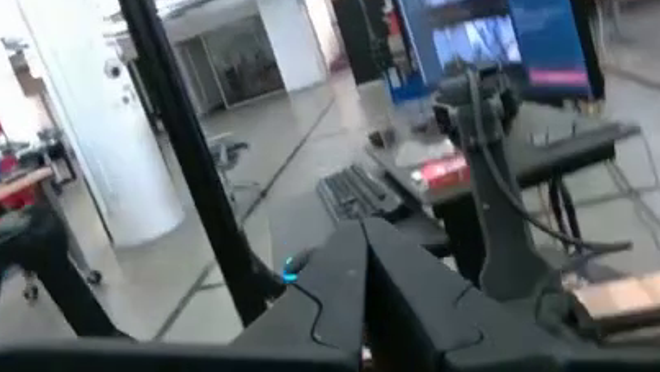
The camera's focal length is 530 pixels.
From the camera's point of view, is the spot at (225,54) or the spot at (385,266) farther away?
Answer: spot at (225,54)
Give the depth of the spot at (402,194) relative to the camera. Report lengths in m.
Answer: 1.22
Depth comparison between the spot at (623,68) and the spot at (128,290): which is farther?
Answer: spot at (623,68)
